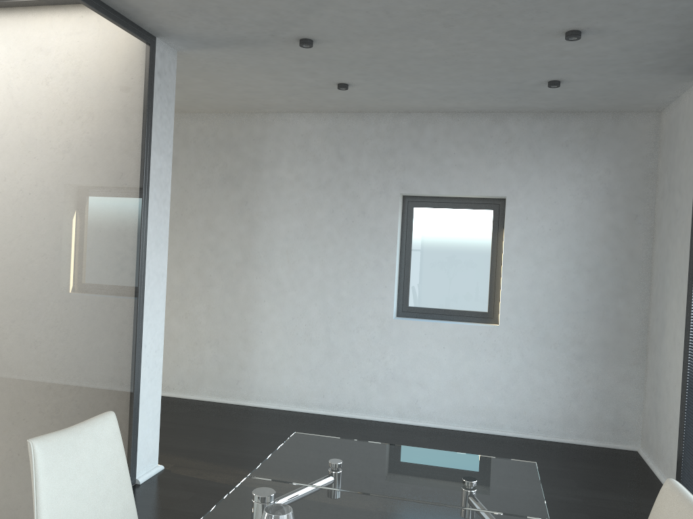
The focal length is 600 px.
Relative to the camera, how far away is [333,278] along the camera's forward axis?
17.6 feet

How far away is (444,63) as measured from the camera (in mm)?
3804

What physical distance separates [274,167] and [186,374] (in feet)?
6.98

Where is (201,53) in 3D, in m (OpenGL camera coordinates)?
(-0.93, 1.33, -3.85)

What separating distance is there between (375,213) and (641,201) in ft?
7.07

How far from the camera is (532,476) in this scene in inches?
81.7

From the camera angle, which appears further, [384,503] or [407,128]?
[407,128]

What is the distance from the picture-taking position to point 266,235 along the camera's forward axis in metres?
5.51

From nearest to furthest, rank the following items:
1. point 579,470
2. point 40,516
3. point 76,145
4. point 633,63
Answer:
point 40,516
point 76,145
point 633,63
point 579,470

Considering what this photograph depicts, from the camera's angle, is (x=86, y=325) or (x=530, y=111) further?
(x=530, y=111)

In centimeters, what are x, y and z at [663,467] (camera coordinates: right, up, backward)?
(221, -145, -419)

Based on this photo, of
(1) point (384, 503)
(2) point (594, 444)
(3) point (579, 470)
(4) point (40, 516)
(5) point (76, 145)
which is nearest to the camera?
(4) point (40, 516)

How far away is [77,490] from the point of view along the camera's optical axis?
5.25 feet

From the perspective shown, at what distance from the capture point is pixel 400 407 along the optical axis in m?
5.24

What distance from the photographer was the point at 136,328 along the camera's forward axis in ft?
11.7

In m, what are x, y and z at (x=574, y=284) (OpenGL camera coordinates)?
(1.86, -0.21, -4.90)

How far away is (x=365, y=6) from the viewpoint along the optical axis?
2.98 meters

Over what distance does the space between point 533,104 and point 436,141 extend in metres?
0.85

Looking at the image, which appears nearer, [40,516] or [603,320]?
[40,516]

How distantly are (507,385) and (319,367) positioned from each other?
5.38 feet

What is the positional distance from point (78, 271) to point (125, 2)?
140 centimetres

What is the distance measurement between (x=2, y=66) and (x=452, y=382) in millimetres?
3981

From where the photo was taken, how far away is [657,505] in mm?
1463
